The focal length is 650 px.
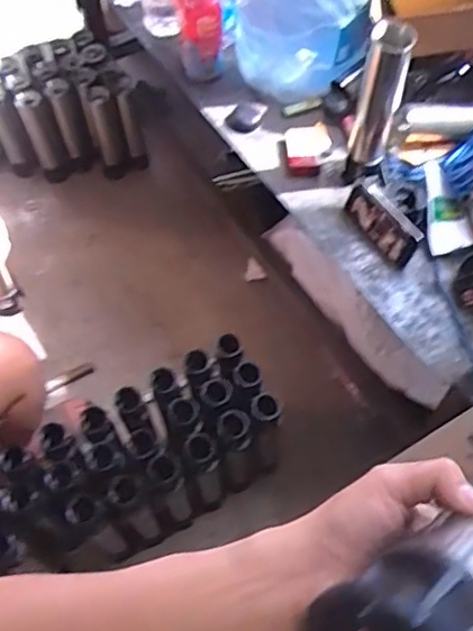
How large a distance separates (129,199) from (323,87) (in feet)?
2.615

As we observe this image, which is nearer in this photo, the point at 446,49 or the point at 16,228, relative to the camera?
the point at 446,49

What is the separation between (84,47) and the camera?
1821 millimetres

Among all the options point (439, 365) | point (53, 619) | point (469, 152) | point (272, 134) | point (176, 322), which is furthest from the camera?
point (176, 322)

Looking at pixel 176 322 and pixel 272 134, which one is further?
pixel 176 322

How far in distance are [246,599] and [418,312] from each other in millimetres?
797

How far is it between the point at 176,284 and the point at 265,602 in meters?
1.490

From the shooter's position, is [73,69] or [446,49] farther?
[73,69]

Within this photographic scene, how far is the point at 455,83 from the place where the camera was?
50.25 inches

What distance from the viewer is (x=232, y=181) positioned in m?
1.923

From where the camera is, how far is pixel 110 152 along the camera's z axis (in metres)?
1.897

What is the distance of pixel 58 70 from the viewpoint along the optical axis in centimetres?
177.2

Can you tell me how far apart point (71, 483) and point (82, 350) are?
1.885 feet

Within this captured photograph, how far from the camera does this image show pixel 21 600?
369 mm

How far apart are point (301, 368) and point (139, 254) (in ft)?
1.822

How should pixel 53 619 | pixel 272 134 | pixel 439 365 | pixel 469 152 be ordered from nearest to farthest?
pixel 53 619 → pixel 439 365 → pixel 469 152 → pixel 272 134

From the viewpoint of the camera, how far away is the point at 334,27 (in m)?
1.186

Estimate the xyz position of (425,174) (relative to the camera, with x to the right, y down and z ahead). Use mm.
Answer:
(333, -248, 1123)

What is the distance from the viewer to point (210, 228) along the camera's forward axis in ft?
6.079

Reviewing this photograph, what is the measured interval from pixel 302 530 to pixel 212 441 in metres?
0.889

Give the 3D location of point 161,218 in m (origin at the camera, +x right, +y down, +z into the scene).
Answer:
(-0.215, -0.280, 1.882)

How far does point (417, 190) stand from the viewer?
1086 millimetres

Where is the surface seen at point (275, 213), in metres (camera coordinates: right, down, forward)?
(0.109, -0.280, 1.781)
